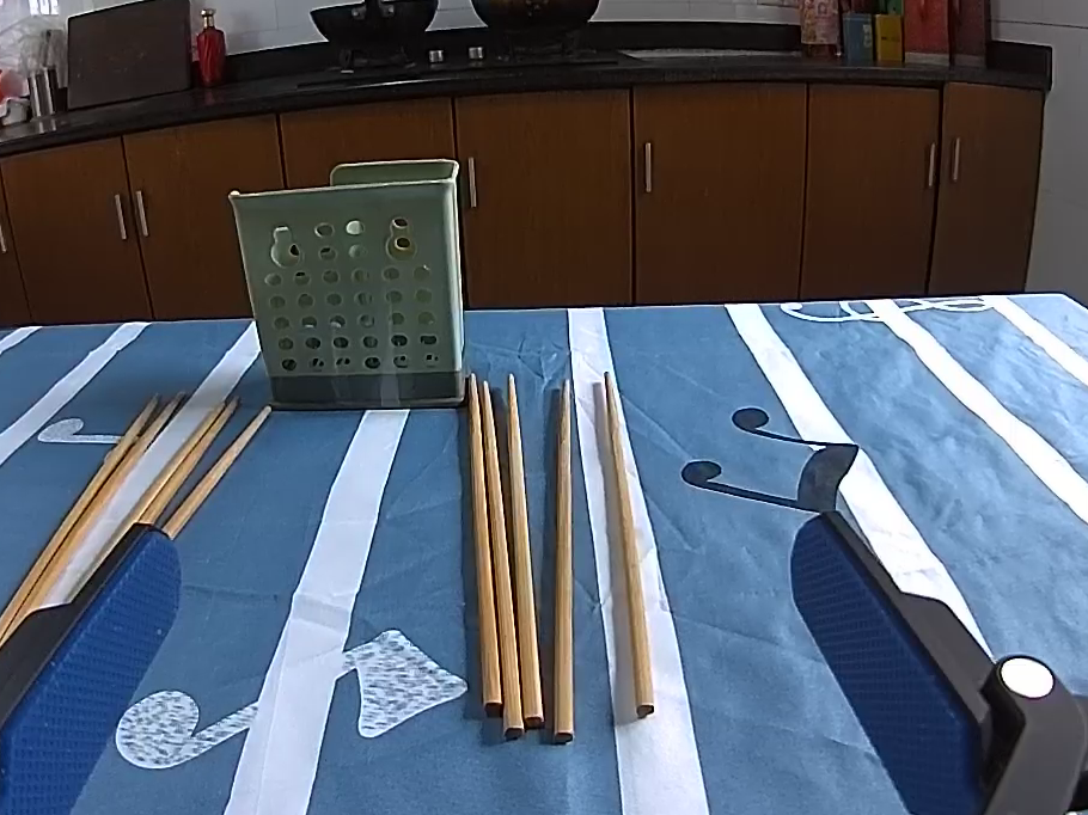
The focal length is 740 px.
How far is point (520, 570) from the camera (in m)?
0.300
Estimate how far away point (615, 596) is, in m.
0.287
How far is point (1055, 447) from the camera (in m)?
0.340
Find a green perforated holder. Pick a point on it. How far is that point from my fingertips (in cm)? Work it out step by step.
Where the fingertips would meet: pixel (495, 518), depth ≈ 12.9 cm
Green perforated holder: pixel (353, 268), depth ≈ 41.8 cm
Forward = object depth − fingertip depth = 41.8 − 12.9 = 28.9 cm
Right of the fingertips ≈ -7.9 cm
Down from the fingertips ≈ -6.3 cm
Total distance = √(forward² + right² + down²) = √(28.9² + (-7.9)² + (-6.3)²) = 30.6 cm
